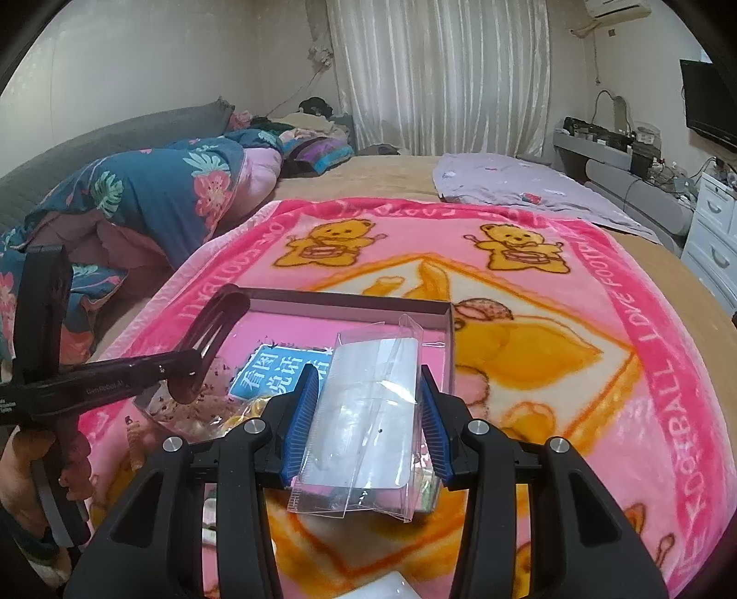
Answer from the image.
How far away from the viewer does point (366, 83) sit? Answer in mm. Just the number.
2009
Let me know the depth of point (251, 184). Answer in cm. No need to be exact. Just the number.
74
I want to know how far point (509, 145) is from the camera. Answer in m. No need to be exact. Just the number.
2.11
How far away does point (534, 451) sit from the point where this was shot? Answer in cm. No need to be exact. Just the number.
6
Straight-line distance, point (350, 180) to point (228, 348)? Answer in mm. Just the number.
884
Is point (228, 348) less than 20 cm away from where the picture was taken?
No.
